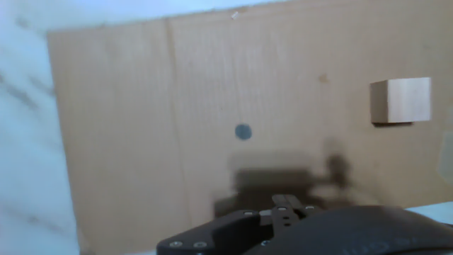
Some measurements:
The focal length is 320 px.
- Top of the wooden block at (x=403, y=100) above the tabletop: 54 millimetres
